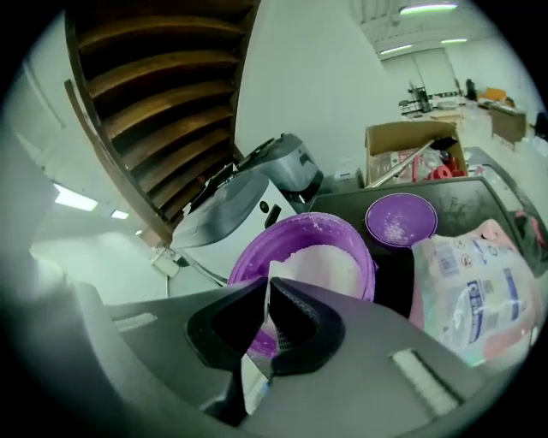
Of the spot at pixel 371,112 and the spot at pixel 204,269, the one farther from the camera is the spot at pixel 371,112.
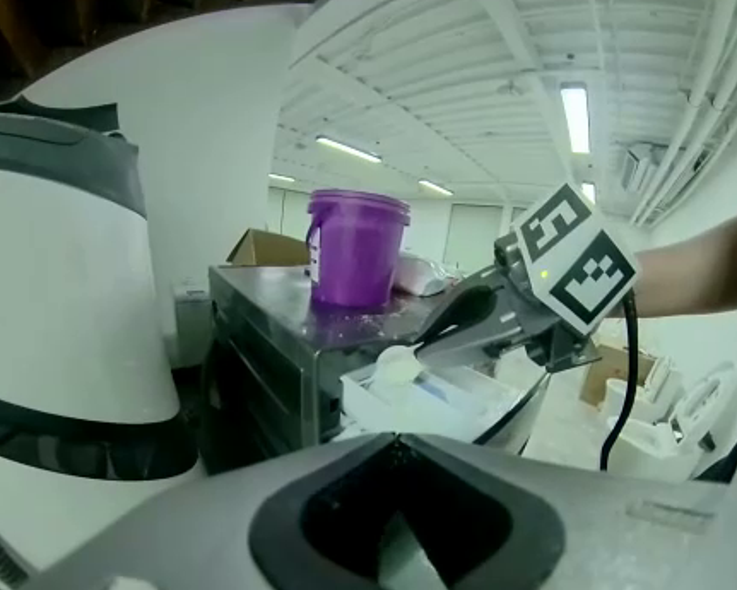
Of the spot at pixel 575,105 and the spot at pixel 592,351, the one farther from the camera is the spot at pixel 575,105.
